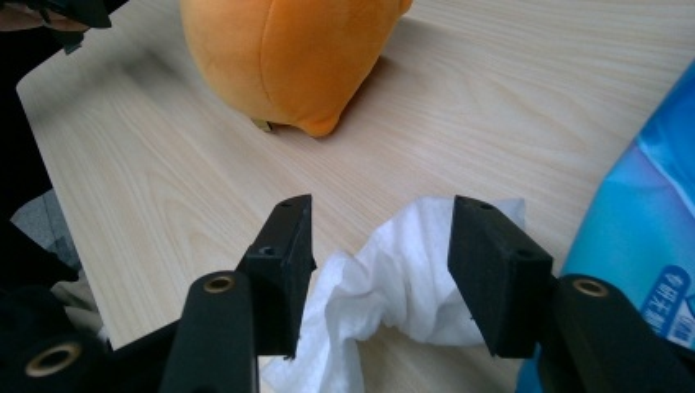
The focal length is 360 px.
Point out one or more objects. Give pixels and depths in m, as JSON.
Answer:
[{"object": "crumpled white wet wipe", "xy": [386, 302], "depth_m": 0.125}, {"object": "blue wipe pack", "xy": [648, 246], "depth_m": 0.095}]

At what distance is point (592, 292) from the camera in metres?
0.065

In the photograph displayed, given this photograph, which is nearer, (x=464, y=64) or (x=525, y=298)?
(x=525, y=298)

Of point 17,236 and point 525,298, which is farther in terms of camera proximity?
point 17,236

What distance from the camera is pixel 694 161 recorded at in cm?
9.9

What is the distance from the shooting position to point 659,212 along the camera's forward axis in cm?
9.7

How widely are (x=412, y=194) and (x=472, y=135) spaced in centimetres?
4.8

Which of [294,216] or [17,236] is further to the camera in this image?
[17,236]

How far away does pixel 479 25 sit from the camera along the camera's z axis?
24.0 centimetres

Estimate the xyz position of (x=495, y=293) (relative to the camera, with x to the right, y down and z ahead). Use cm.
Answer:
(3.1, 2.1, 7.5)

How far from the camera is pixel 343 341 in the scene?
115mm

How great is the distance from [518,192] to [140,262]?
22.0 cm

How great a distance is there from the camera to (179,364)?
4.9 centimetres

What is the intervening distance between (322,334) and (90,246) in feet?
0.678

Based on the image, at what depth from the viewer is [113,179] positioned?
27.6 cm

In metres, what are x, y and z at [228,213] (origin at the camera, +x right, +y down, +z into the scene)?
(-0.072, 0.011, 0.218)

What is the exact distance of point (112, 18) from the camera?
47.9cm

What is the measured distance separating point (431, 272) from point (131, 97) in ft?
1.115
